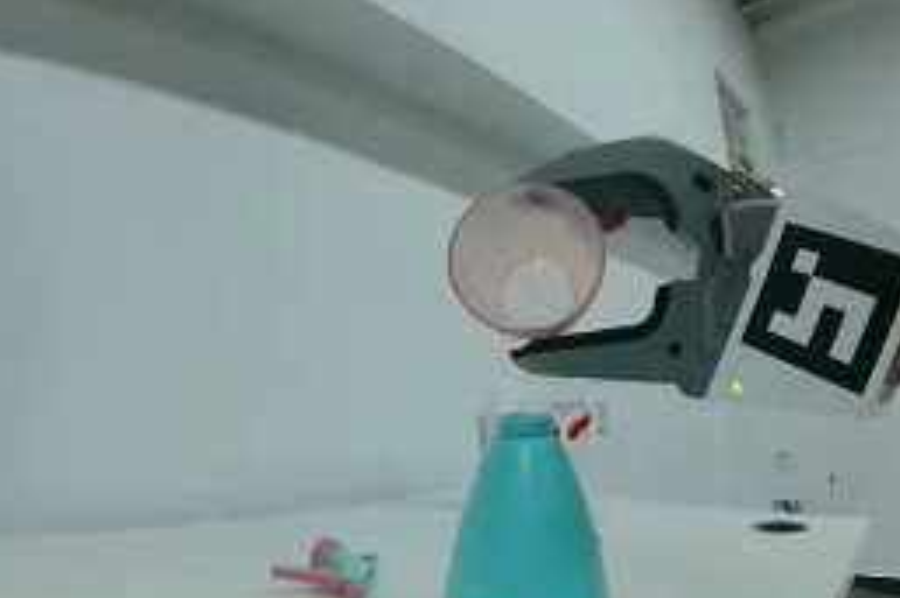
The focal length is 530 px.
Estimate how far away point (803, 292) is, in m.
0.176
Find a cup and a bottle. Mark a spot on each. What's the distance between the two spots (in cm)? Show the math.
Cup: pixel (523, 260), depth ≈ 26.8 cm
Bottle: pixel (530, 515), depth ≈ 21.4 cm
Gap in the image plane ≈ 11.7 cm
Depth gap = 26.8 − 21.4 = 5.4 cm
Distance = √(gap in the image plane² + depth gap²) = √(11.7² + 5.4²) = 12.9 cm
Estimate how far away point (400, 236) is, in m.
0.885
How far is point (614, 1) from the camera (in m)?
1.245
